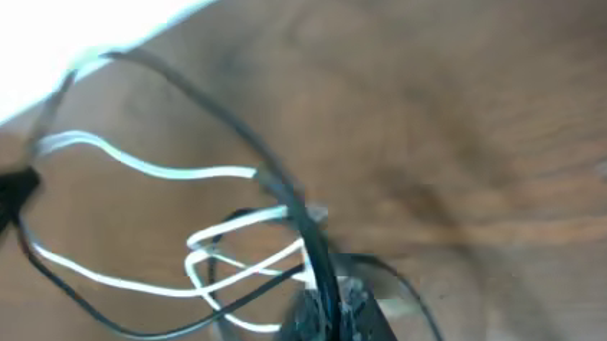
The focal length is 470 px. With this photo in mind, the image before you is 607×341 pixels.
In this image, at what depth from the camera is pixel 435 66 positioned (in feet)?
1.248

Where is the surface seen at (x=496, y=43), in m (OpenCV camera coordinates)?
(0.149, -0.098, 0.351)

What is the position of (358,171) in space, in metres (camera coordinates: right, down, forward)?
(0.048, 0.001, 0.402)

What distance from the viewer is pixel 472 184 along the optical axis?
0.338 metres

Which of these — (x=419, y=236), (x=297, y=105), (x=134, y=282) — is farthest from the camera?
(x=134, y=282)

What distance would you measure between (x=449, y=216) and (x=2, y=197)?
31.9 centimetres

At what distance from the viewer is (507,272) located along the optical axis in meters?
0.310

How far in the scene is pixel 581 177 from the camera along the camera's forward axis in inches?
11.60

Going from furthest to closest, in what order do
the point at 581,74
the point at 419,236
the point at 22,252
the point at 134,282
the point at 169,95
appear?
the point at 22,252, the point at 169,95, the point at 134,282, the point at 419,236, the point at 581,74

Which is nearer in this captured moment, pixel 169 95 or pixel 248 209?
pixel 248 209

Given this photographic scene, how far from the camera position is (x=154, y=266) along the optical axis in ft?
1.785

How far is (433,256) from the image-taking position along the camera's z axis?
1.130 ft

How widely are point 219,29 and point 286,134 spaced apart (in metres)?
0.198

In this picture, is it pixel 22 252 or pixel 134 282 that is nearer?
pixel 134 282

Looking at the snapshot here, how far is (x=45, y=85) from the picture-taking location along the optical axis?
0.827m

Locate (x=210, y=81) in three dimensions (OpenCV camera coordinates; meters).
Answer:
(-0.110, -0.107, 0.561)

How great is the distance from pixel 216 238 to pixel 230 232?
20 millimetres

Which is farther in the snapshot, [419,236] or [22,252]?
[22,252]

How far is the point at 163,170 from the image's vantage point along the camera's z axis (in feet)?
1.879

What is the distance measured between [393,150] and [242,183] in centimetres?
17.3

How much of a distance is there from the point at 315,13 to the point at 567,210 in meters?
0.307

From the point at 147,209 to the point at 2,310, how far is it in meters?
0.378

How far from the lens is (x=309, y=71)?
466mm
